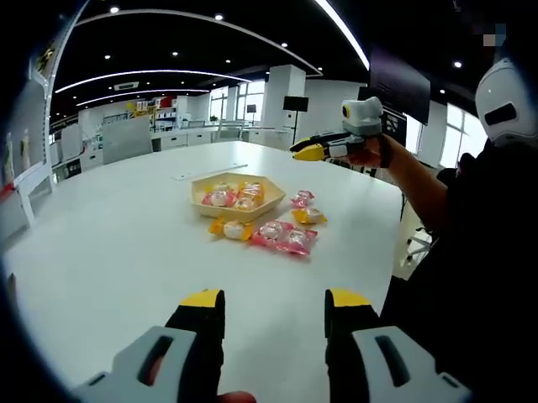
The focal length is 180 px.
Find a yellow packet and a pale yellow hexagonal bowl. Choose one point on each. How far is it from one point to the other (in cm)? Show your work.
Yellow packet: at (305, 216), depth: about 32.9 cm
Pale yellow hexagonal bowl: at (210, 211), depth: about 30.6 cm
Gap across the image: about 17.4 cm
Depth gap = 32.9 - 30.6 = 2.3 cm
Total distance = sqrt(gap across the image^2 + depth gap^2) = sqrt(17.4^2 + 2.3^2) = 17.6 cm
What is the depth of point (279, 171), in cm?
64.5
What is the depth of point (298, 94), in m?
4.02
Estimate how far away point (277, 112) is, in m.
4.11
